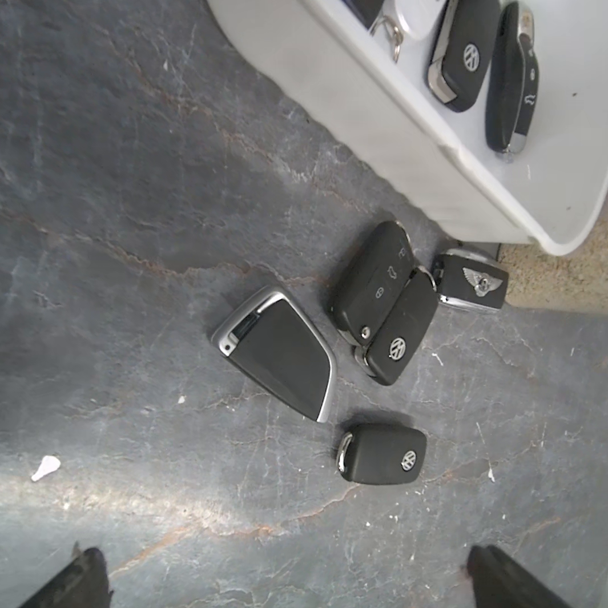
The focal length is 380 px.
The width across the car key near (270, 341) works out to 0.037 m.
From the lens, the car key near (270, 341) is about 0.177 m away.
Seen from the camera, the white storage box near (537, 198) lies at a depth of 0.239 m.
